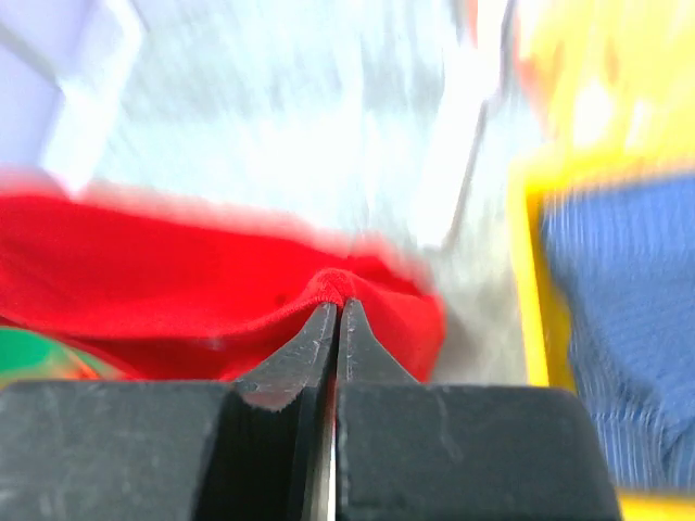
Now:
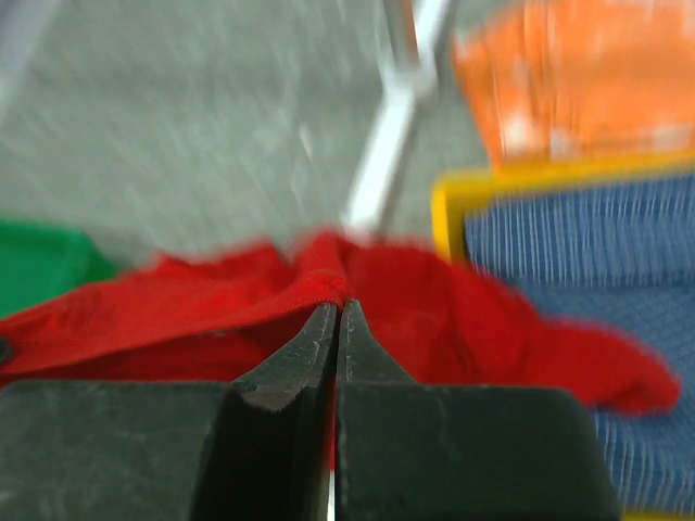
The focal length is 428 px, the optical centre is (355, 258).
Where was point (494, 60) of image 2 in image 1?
[562, 38]
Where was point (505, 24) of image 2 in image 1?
out of view
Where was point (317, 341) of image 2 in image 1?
on the gripper
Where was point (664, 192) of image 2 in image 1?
out of view
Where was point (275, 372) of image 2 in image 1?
on the gripper
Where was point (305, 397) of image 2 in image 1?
on the gripper
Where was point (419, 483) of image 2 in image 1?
on the gripper
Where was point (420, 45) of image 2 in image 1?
[482, 29]
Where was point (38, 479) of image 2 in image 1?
on the gripper
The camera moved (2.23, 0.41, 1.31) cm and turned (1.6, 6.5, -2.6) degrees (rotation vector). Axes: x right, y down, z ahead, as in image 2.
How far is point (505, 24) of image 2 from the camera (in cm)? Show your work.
Match in image 1: out of view, so can't triangulate
Estimated depth: about 43.1 cm
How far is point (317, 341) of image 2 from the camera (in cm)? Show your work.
Match in image 1: it moves with the camera, so can't triangulate
Estimated depth: about 10.4 cm
